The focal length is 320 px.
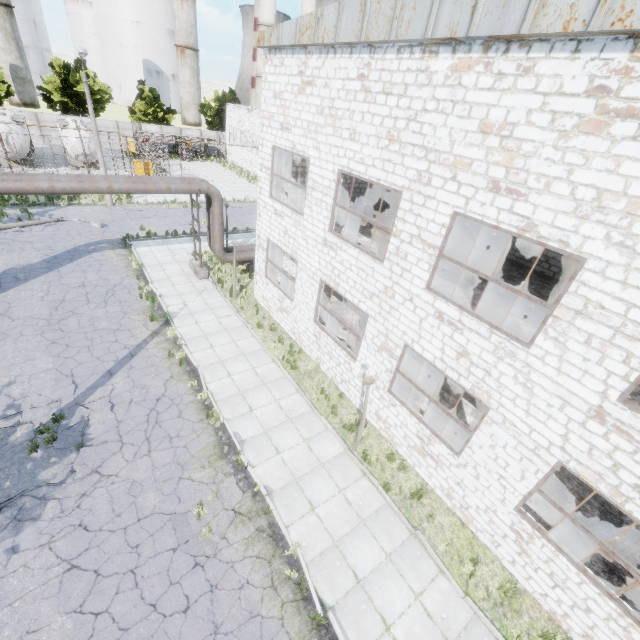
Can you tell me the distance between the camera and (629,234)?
525cm

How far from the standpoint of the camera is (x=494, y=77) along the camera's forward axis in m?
6.31

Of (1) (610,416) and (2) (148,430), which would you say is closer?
(1) (610,416)

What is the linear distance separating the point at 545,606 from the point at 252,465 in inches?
328

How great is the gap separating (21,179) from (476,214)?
54.1 ft

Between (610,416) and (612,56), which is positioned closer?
(612,56)

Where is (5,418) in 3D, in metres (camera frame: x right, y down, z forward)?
(-9.77, 3.06, 9.95)

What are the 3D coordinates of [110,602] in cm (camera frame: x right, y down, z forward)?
(-450, 607, 688)

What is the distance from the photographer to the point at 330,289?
1952cm

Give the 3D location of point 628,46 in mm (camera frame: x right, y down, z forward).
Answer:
(4640, -4113, 4812)

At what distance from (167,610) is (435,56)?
1349cm

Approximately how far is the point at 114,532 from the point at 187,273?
1430cm

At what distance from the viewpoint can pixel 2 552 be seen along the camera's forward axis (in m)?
7.30

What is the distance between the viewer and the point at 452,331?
328 inches

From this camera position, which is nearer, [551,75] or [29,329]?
[551,75]

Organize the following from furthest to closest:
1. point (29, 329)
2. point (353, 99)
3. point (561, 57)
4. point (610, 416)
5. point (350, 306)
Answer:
point (350, 306) > point (29, 329) > point (353, 99) > point (610, 416) > point (561, 57)

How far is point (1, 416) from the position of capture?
9977 mm

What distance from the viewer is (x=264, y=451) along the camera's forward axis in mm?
10352

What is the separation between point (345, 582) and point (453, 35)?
487 inches

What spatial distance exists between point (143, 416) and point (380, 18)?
13.2 metres

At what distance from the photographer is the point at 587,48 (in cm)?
517

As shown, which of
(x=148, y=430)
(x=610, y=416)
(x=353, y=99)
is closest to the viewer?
(x=610, y=416)

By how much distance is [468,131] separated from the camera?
692cm
